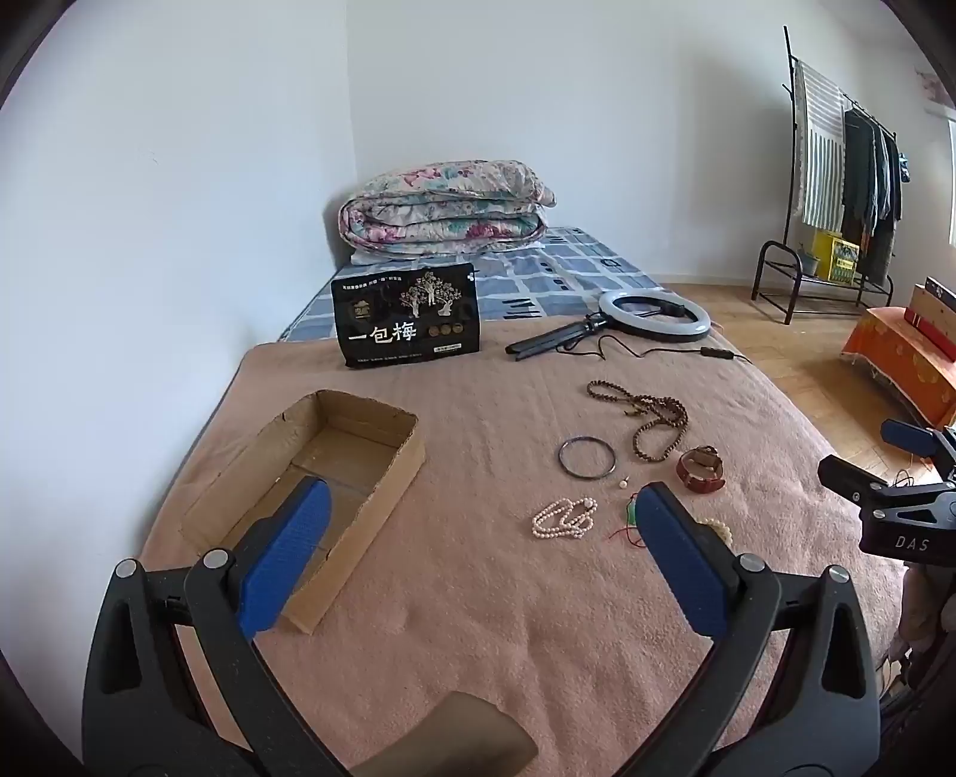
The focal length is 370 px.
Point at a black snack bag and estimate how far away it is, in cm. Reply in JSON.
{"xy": [393, 317], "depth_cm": 57.9}
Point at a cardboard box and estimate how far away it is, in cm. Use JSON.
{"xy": [363, 446], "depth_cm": 43.7}
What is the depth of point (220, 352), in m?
0.554
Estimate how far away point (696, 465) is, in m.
0.382
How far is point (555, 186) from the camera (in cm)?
154.1
